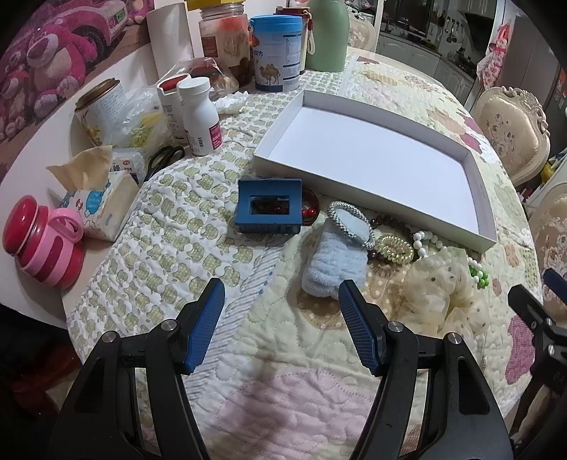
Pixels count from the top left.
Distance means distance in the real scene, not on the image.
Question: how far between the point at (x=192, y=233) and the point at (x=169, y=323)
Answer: about 16.7 cm

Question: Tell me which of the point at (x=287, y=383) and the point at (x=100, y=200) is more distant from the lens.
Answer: the point at (x=100, y=200)

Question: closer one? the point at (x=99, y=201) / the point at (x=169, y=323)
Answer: the point at (x=169, y=323)

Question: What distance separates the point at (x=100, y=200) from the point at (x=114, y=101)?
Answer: about 14.9 cm

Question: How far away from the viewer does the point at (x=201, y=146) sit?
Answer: about 27.3 cm

